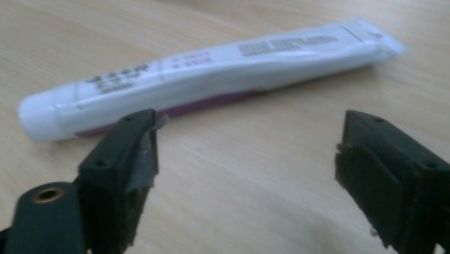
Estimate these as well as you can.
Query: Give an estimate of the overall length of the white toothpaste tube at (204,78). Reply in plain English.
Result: 19.7 cm.
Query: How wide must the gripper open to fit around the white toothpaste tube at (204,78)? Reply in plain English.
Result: Maybe 2.6 cm.
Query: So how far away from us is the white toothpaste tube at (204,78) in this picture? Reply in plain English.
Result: Depth: 15.7 cm.
